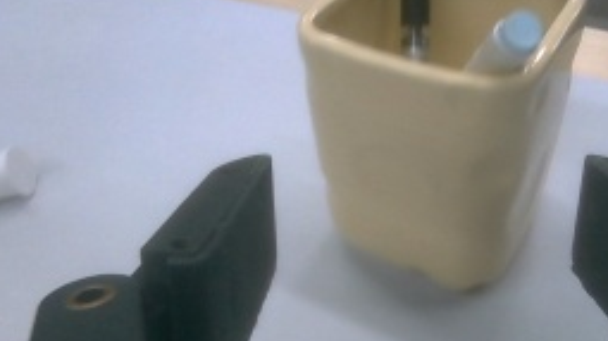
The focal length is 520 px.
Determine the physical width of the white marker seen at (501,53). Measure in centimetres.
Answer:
About 1.3 centimetres, judging by the image.
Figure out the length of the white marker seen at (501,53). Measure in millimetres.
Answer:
Estimated 19 millimetres.
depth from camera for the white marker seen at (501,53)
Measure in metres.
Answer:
Roughly 0.137 metres from the viewpoint.
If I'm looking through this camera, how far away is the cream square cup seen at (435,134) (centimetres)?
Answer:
15.9 centimetres from the camera.
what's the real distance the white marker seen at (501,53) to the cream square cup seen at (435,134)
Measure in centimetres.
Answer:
It's about 3.4 centimetres.
